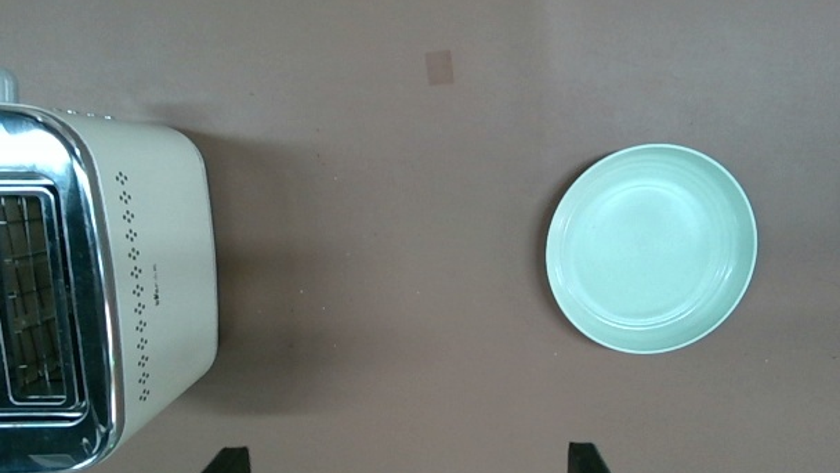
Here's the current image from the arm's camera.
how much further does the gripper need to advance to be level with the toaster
7.3 in or so.

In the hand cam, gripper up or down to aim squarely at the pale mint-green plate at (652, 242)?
Needs to go up.

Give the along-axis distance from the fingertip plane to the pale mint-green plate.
14.0 in along the approach axis.

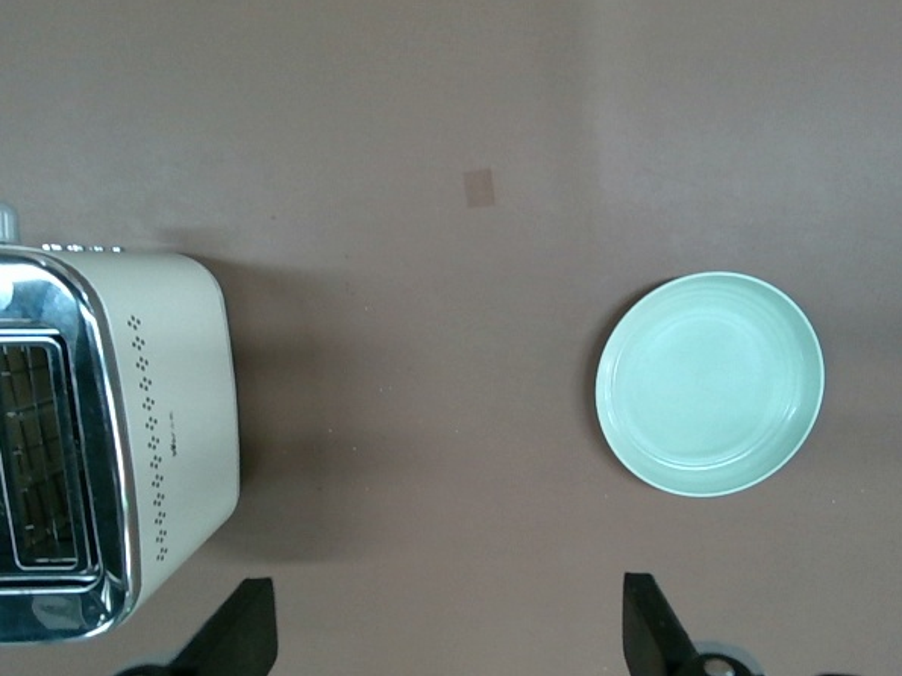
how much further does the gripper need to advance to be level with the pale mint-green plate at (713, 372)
14.2 in or so.

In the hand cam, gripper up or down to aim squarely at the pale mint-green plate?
Needs to go up.

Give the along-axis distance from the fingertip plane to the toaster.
7.4 in along the approach axis.

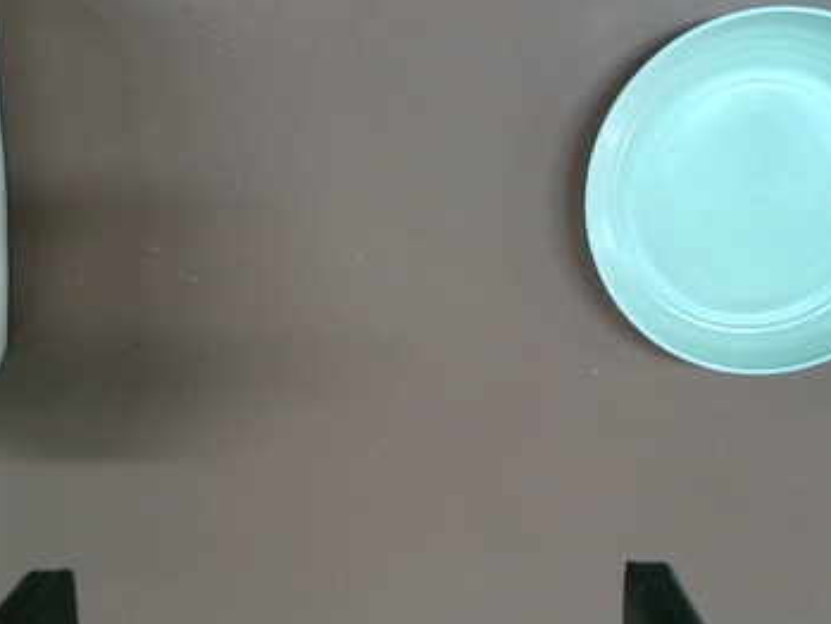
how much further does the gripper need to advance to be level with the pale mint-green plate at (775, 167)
13.7 in or so.

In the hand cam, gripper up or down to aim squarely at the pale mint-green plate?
Needs to go up.

